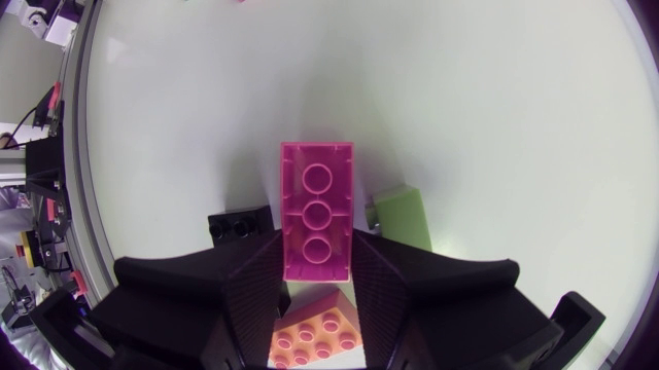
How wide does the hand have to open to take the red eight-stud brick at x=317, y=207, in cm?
3.2 cm
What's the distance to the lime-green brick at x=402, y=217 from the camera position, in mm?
96 mm
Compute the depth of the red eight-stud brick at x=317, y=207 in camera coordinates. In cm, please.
10.3 cm
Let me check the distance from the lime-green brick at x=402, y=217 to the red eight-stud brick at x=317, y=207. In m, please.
0.037 m
